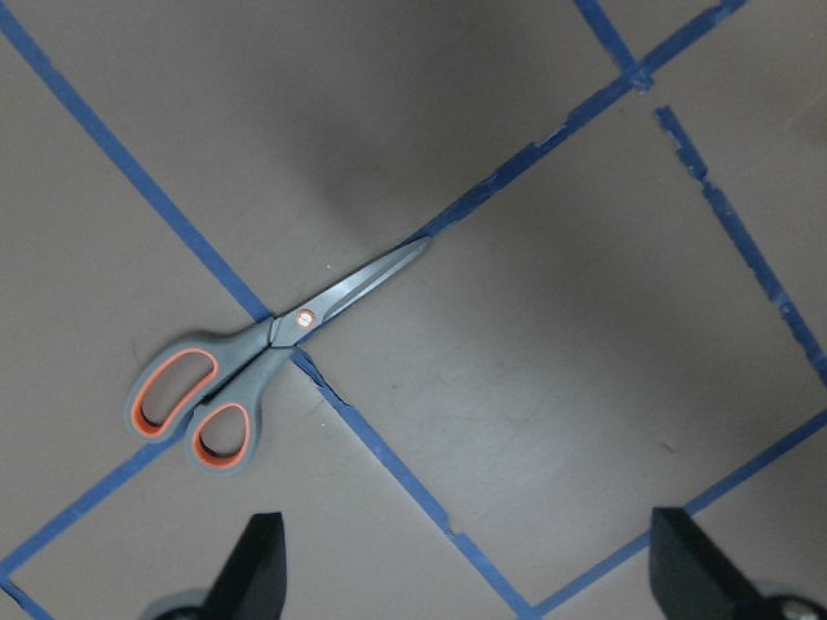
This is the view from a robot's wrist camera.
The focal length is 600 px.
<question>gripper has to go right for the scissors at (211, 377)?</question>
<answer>nope</answer>
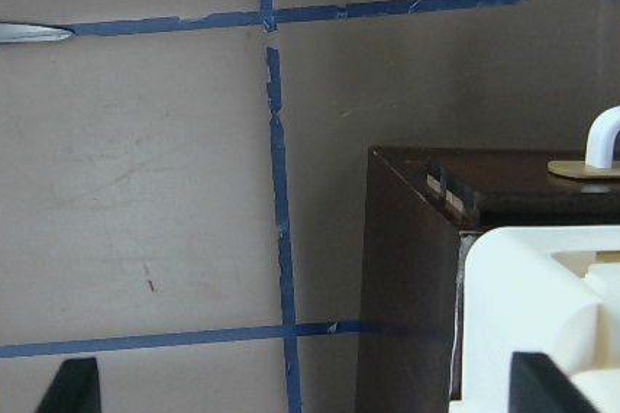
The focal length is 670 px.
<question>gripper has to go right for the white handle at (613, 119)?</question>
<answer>yep</answer>
